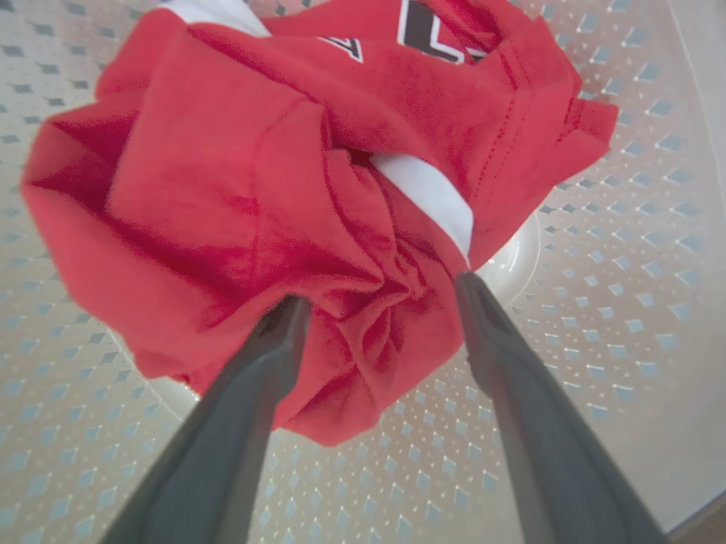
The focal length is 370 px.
Operator: Which sits further from the lens, the point at 324,491 or the point at 558,137?
Robot: The point at 324,491 is further.
Operator: Give me the range from the camera to the point at 592,117.
Robot: Around 151 millimetres.
Operator: Find the depth of the point at 381,484.
Robot: 173 millimetres, roughly.
Operator: Which of the point at 361,510 and the point at 453,401 is at the greater distance from the camera?
Robot: The point at 453,401, I'd say.
Operator: In this picture, how far from the camera is the point at 612,201?
Robot: 175 millimetres, roughly.
